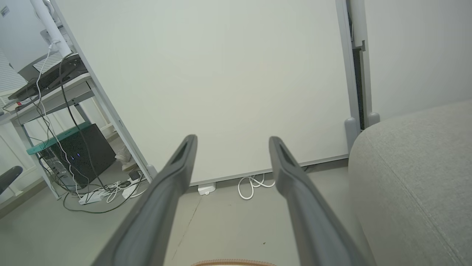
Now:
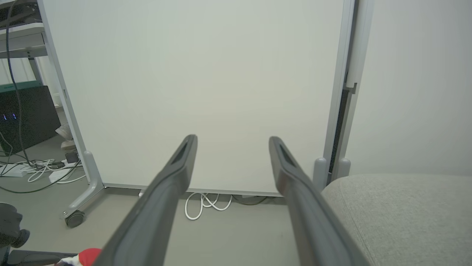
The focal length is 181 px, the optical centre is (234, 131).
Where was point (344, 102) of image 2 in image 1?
[358, 62]
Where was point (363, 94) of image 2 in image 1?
[373, 50]
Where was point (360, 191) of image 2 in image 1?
[383, 133]
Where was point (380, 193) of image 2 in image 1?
[400, 130]
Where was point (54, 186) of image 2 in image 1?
[128, 201]
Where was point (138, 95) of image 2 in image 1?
[177, 108]
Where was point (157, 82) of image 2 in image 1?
[189, 93]
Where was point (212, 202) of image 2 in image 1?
[260, 182]
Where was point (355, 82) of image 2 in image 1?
[363, 40]
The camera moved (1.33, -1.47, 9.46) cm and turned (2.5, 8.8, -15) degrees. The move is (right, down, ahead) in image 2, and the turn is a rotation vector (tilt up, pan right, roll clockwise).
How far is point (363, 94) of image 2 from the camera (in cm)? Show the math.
In image 1: (373, 50)
Lens distortion: too large to triangulate
Depth ≈ 55.2 cm
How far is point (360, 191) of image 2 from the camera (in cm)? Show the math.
In image 1: (383, 133)
Lens distortion: too large to triangulate
Depth ≈ 33.0 cm
